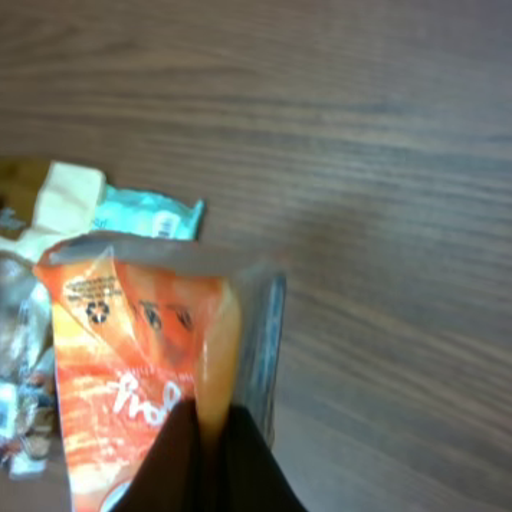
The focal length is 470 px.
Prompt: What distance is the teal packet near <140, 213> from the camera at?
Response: around 0.314 metres

